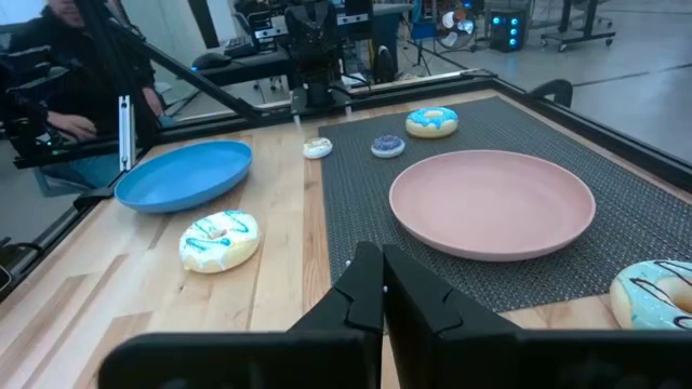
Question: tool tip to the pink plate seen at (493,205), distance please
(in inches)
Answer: 12.1

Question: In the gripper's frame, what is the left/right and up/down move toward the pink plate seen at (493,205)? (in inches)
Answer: right by 5.8, then down by 3.4

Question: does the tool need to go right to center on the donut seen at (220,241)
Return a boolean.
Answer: False

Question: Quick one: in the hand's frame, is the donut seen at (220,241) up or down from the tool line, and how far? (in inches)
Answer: down by 4.3

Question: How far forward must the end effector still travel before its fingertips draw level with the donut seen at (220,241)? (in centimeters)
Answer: 21.5

